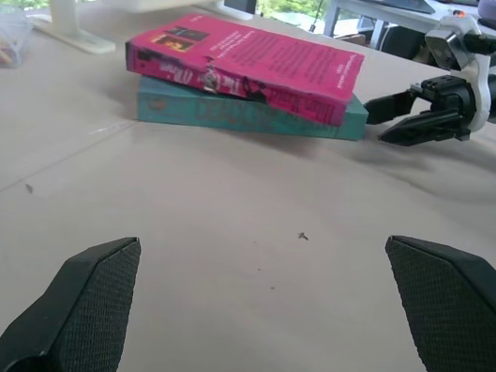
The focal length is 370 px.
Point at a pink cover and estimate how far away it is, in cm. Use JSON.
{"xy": [306, 79], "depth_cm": 35.9}
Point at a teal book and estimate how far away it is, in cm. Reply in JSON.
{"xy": [166, 102], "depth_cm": 35.0}
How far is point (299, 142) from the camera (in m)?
0.370
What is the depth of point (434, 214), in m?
0.308
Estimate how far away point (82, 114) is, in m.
0.351
